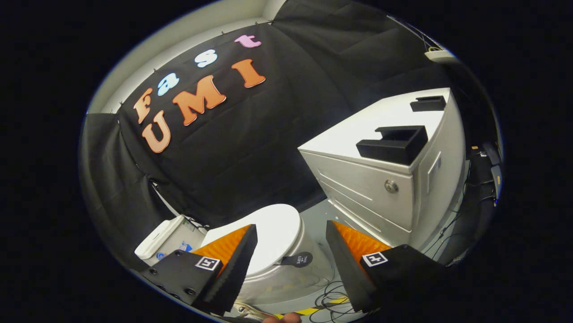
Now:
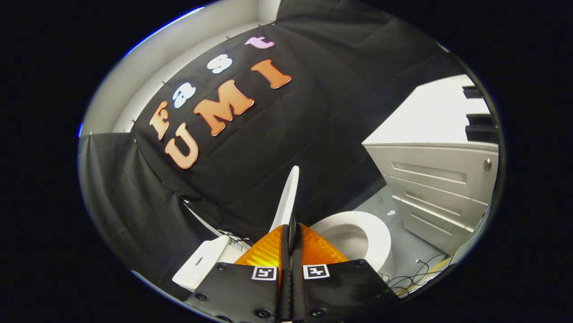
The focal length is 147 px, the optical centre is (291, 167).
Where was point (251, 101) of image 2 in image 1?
[224, 97]
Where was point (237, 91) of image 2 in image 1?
[213, 87]
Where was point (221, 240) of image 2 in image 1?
[177, 219]
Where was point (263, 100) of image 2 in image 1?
[234, 97]
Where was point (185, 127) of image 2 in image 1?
[162, 114]
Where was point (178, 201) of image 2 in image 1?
[147, 183]
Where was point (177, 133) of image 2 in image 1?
[155, 119]
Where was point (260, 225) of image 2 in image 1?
[218, 214]
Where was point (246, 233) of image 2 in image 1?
[206, 221]
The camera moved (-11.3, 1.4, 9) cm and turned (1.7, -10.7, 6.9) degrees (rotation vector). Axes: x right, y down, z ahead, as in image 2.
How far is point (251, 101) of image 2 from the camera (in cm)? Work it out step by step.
Match in image 1: (224, 97)
Lens distortion: too large to triangulate
Depth ≈ 93.1 cm
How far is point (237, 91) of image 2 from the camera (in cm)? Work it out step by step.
Match in image 1: (213, 87)
Lens distortion: too large to triangulate
Depth ≈ 90.2 cm
